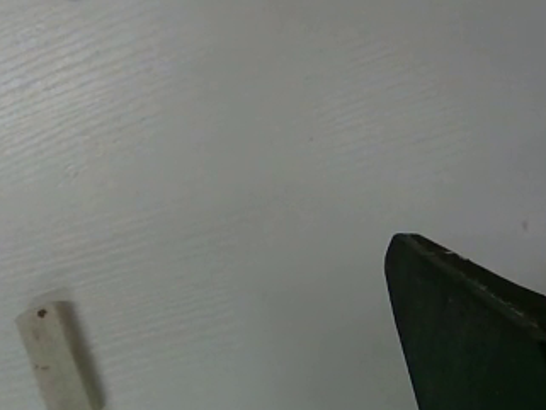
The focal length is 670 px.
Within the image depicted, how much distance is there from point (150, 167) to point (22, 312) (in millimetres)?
90

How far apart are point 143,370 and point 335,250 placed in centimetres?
10.0

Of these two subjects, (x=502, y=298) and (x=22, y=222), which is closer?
(x=502, y=298)

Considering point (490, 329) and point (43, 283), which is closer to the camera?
point (490, 329)

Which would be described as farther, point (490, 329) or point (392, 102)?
point (392, 102)

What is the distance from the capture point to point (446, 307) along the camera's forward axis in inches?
4.67

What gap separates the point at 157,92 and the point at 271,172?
6.2cm

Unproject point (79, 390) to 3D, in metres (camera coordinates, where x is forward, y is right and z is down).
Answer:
(0.290, -0.085, 0.081)

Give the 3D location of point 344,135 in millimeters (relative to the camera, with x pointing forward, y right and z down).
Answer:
(290, 30, -30)

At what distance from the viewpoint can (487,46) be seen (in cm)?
28.6

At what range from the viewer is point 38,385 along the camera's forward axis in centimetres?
29.1

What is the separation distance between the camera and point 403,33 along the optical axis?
28.7 centimetres

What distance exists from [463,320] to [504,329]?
14 mm

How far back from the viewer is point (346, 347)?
0.294 meters

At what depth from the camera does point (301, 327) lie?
29.4 centimetres

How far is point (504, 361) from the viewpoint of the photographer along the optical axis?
98 millimetres

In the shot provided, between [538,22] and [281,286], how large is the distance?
15.2cm

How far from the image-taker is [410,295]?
13.7 centimetres

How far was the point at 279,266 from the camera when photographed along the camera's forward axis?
0.294m

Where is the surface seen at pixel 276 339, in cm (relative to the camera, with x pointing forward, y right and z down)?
(29.5, 0.1, 5.7)

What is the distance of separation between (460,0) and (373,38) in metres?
0.038
